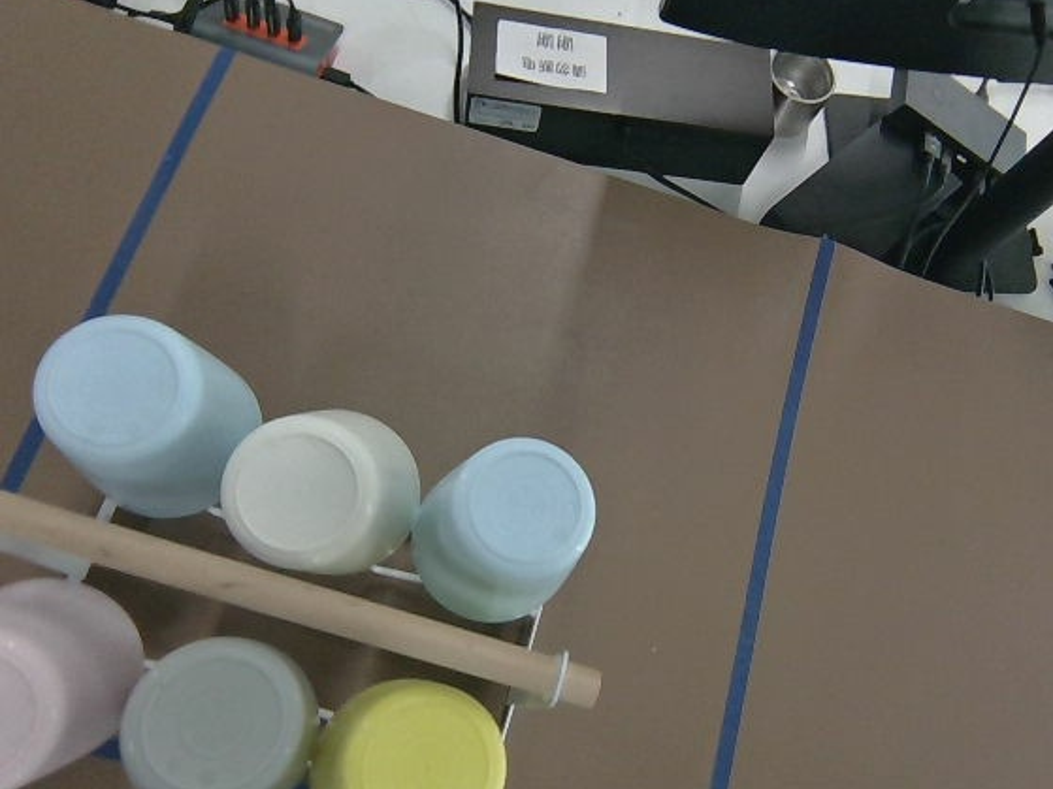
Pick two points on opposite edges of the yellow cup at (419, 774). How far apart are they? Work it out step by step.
True size ~ 6.5 cm
Edge pixels: (311, 774), (503, 774)
Apparent size = 503 - 311 = 192 px
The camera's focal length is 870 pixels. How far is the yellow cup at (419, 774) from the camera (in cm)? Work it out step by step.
Depth = focal length * true size / apparent size = 870 * 6.5 / 192 = 29.5 cm
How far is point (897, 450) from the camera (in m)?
0.553
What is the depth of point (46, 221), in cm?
48.5
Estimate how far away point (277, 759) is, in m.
0.292
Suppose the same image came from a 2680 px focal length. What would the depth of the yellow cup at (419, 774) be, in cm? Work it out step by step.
Depth = focal length * true size / apparent size = 2680 * 6.5 / 192 = 90.7 cm
